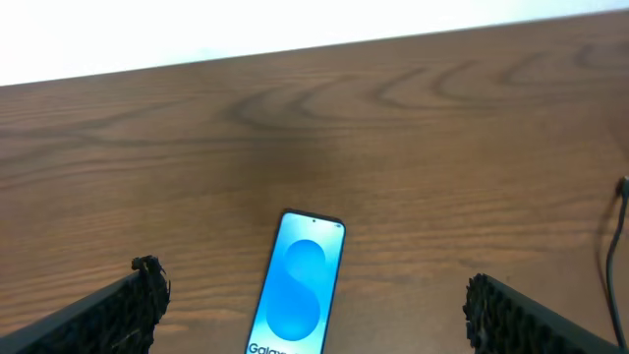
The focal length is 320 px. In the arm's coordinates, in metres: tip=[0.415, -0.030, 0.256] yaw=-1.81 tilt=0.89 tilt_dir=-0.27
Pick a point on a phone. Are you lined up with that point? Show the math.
Phone: at (289, 327)
Spot straight below the gripper: (305, 315)
Offset right in the image: about -0.015 m
Offset up in the image: about -0.012 m
Image right, in the arm's axes = (cos(yaw), sin(yaw)) = (cos(-1.81), sin(-1.81)) = (-0.237, -0.972)
Image up, in the arm's axes = (-sin(yaw), cos(yaw)) = (0.972, -0.237)
Move = offset right * image right + offset up * image up = -0.015 * (-0.237, -0.972) + (-0.012) * (0.972, -0.237) = (-0.008, 0.017) m
New position = tip + move = (0.415, -0.030) + (-0.008, 0.017) = (0.407, -0.013) m
Distance to move = sqrt((-0.008)^2 + 0.017^2) = 0.019 m
Lined up (within 0.02 m)? 0.019 < 0.02, so yes
